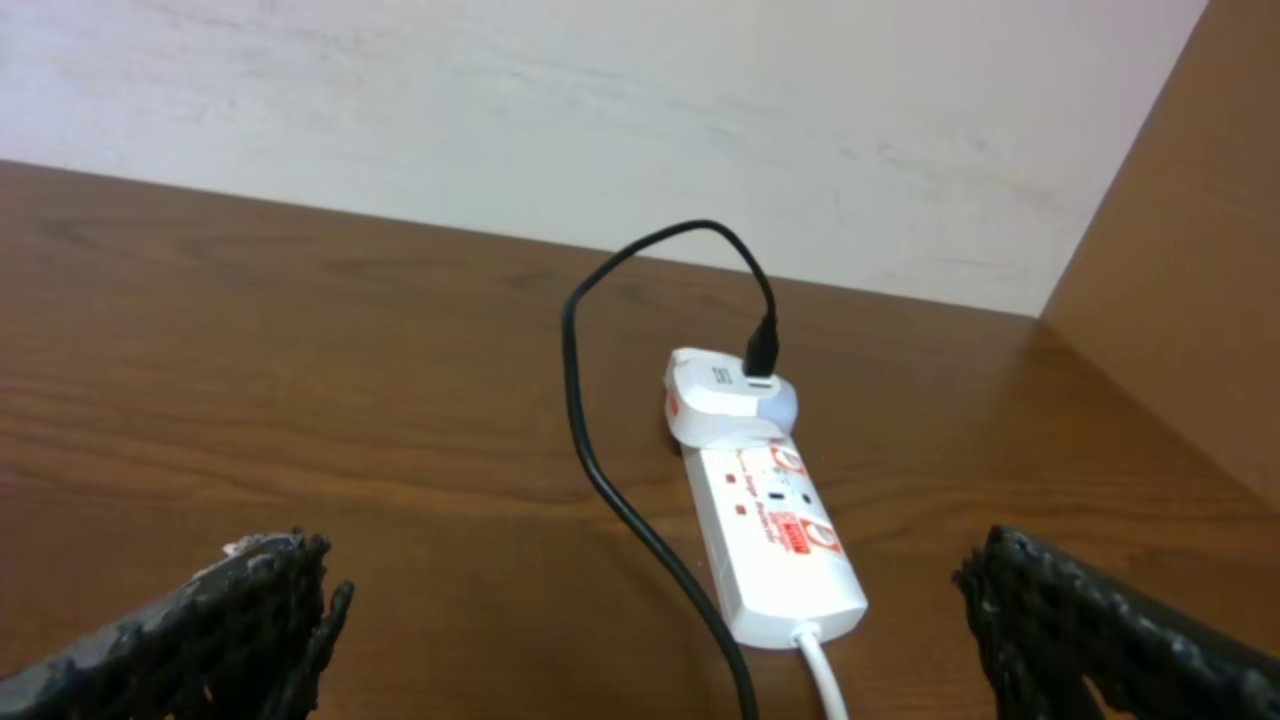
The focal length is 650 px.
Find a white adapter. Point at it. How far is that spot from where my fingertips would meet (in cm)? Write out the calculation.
Where the fingertips would meet: pixel (632, 595), depth ≈ 9.5 cm
White adapter: pixel (789, 589), depth ≈ 27.3 cm
Forward = object depth - fingertip depth = 27.3 - 9.5 = 17.8 cm
Right of the fingertips ≈ 6.6 cm
Down from the fingertips ≈ 6.3 cm
Straight-line distance = √(forward² + right² + down²) = √(17.8² + 6.6² + 6.3²) = 20.0 cm
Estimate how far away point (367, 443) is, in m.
0.337
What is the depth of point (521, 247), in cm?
58.9
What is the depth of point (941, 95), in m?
0.563
